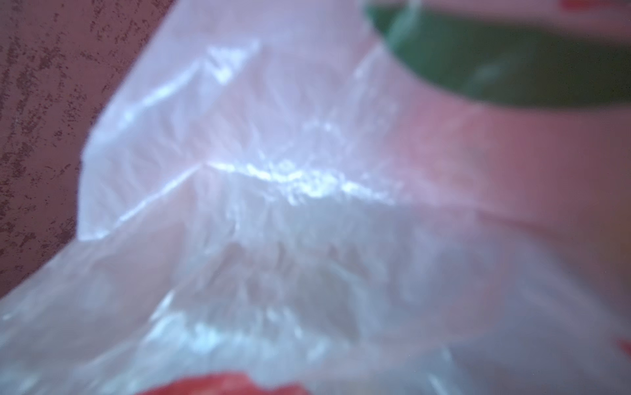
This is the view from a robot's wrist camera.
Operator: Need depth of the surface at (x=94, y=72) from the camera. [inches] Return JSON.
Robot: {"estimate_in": 10}
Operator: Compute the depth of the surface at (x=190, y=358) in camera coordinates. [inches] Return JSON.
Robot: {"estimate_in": 3}
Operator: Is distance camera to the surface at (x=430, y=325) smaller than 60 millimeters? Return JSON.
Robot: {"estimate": false}
